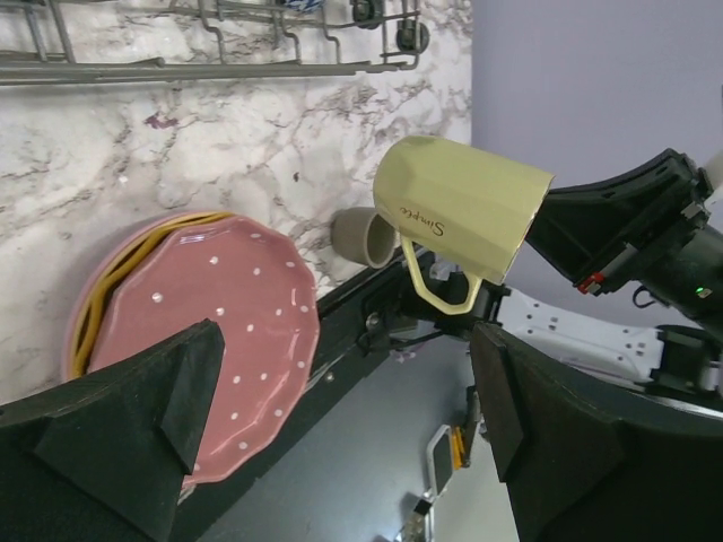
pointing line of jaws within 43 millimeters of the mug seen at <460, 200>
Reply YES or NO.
NO.

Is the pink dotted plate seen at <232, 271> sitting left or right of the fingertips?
Left.

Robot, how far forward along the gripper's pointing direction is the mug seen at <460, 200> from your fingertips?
About 139 millimeters.

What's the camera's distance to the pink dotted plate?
About 332 millimeters.

